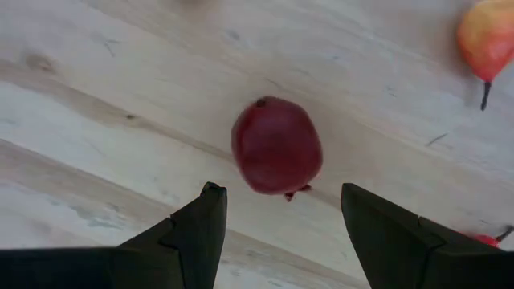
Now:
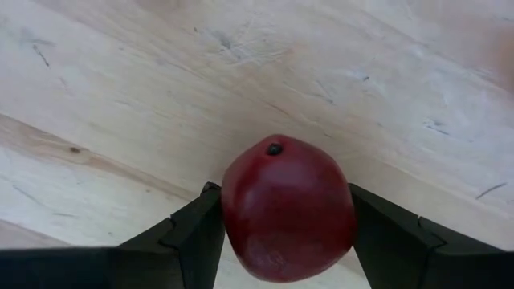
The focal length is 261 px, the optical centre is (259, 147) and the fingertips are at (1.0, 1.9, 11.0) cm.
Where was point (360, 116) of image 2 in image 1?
[332, 85]
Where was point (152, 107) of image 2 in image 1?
[185, 83]
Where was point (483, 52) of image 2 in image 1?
[415, 36]
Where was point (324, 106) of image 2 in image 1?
[305, 79]
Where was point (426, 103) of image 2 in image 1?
[379, 74]
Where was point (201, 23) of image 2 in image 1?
[218, 24]
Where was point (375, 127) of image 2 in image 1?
[344, 93]
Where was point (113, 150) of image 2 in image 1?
[157, 116]
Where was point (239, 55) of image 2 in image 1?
[245, 45]
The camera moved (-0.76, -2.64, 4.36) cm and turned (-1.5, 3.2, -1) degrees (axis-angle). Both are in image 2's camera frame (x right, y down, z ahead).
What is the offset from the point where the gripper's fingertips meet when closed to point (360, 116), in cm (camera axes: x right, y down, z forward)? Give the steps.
Same point in image 1: (332, 85)
Lens distortion: small
Corrected for the turn = (332, 85) rotated by (1.5, -3.2, 1) degrees = (318, 80)
Disparity in x = 318 - 360 = -42 px
Pixels from centre = 318 - 259 = 59 px
Depth = (focal length * move right - pixels from centre * move ahead) / disparity = (261 * (-0.76) - 59 * 4.36) / (-42) = (-198.36 - 257.24) / (-42) = -455.6 / (-42) = 10.8 cm
Right of the camera = (x - centre x) * depth / focal length = (360 - 259) * 10.8 / 261 = 4.2 cm
Down from the camera = (y - centre y) * depth / focal length = (116 - 147) * 10.8 / 261 = -1.3 cm
From the fingertips = (right, down, depth) - fingertips = (4.2, -1.3, 10.8) - (1.0, 1.9, 11.0) = (3.2, -3.2, -0.2) cm
Between the fingers? no
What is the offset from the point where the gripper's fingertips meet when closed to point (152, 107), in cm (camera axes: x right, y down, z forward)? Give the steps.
Same point in image 1: (185, 83)
Lens distortion: small
Corrected for the turn = (185, 83) rotated by (1.5, -3.2, 1) degrees = (170, 73)
Disparity in y = 73 - 107 = -34 px
Pixels from centre = 73 - 147 = -74 px
Depth = (focal length * move down - pixels from centre * move ahead) / disparity = (261 * (-2.64) - (-74) * 4.36) / (-34) = (-689.04 - (-322.64)) / (-34) = -366.4 / (-34) = 10.8 cm
Right of the camera = (x - centre x) * depth / focal length = (152 - 259) * 10.8 / 261 = -4.4 cm
Down from the camera = (y - centre y) * depth / focal length = (107 - 147) * 10.8 / 261 = -1.7 cm
From the fingertips = (right, down, depth) - fingertips = (-4.4, -1.7, 10.8) - (1.0, 1.9, 11.0) = (-5.4, -3.6, -0.2) cm
Between the fingers? no
